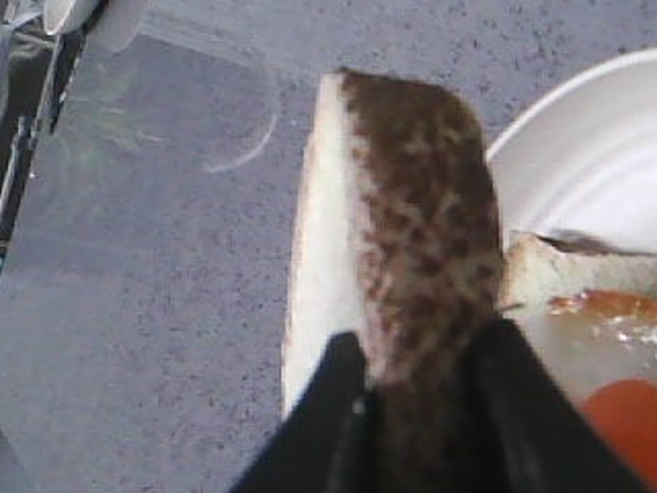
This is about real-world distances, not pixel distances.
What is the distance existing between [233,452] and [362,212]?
0.357 metres

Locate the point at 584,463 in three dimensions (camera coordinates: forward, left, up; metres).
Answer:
(0.083, -0.021, -0.017)

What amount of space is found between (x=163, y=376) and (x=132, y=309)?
0.095 metres

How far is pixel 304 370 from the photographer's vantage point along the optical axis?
13.7cm

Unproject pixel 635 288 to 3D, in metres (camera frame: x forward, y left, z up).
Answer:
(0.208, -0.064, -0.009)

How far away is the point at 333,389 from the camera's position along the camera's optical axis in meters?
0.100

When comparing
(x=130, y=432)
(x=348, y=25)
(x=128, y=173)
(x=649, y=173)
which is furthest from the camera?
(x=128, y=173)

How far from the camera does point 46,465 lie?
742 millimetres

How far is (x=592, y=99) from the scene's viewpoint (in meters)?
0.246

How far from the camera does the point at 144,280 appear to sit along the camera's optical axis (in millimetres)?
627

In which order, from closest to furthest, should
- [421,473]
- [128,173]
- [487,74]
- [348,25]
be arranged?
[421,473], [487,74], [348,25], [128,173]

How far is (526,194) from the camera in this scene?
0.272 meters

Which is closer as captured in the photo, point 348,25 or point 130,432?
point 348,25

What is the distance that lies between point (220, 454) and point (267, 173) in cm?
12.5

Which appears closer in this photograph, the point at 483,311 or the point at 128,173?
the point at 483,311

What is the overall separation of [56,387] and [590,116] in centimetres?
59.5

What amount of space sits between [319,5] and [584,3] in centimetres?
19.2

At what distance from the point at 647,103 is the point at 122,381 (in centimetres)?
45.4

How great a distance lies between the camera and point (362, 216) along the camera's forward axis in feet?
0.339

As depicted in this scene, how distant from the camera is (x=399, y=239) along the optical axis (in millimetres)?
101

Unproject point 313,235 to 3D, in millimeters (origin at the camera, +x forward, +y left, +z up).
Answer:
(128, 2, 1)

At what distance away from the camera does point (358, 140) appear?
0.108 m

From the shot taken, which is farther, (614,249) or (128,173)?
(128,173)
